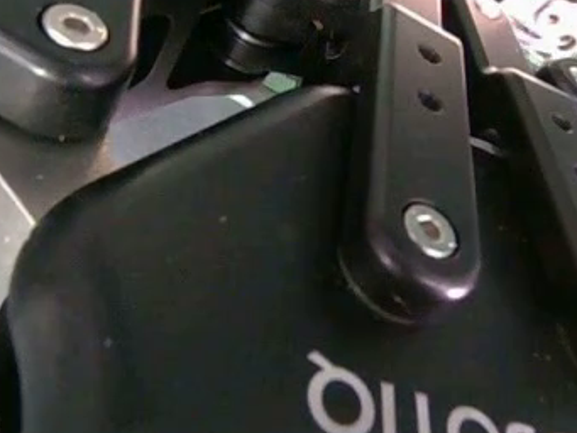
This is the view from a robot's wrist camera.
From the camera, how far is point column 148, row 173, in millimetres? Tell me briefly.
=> From where the picture was taken, point column 148, row 173 is about 77 mm away.
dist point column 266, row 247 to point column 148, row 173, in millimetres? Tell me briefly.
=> The distance separating point column 266, row 247 and point column 148, row 173 is roughly 16 mm.
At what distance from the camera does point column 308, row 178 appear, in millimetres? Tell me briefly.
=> Relative to the camera, point column 308, row 178 sits at a depth of 86 mm.
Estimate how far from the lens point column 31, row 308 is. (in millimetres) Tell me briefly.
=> Point column 31, row 308 has a depth from the camera of 67 mm.
